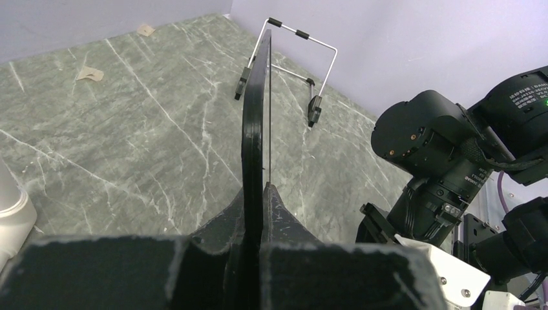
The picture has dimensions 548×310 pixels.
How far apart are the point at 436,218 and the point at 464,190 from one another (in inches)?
1.39

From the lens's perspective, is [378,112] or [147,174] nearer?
[147,174]

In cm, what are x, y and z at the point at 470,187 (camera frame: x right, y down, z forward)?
(17.9, 2.8, 25.1)

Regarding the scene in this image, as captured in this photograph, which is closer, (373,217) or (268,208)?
(268,208)

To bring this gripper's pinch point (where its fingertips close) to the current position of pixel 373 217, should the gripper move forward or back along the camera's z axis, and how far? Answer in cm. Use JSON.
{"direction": "forward", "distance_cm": 16.5}

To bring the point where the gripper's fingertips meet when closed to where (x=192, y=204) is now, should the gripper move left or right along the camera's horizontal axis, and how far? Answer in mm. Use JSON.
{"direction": "left", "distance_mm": 96}

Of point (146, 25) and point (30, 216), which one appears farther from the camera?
point (146, 25)

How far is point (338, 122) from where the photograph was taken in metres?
0.595

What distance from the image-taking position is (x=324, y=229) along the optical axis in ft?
1.314

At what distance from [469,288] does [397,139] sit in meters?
0.122

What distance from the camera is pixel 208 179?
0.386 meters

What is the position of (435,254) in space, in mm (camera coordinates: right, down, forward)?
(121, 73, 206)

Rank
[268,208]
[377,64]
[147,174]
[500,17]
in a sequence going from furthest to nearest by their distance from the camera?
[377,64], [500,17], [147,174], [268,208]

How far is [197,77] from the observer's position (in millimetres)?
524

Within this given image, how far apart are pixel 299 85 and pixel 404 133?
42.8cm

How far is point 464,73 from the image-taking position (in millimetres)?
577

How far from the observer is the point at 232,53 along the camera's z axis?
622mm

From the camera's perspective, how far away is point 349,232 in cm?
41.4

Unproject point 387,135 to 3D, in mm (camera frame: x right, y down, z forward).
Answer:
(102, -19, 249)

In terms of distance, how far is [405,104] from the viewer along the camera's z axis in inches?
9.66

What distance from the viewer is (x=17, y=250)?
250 millimetres

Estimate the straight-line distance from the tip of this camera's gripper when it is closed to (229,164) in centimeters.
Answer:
27.3

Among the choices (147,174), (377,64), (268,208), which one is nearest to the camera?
(268,208)

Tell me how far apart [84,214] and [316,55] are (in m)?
0.611

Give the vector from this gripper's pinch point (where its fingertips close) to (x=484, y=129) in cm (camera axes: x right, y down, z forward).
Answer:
(19.1, -4.1, 9.2)

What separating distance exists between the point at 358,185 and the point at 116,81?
17.19 inches

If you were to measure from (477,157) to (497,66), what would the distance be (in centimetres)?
44.9
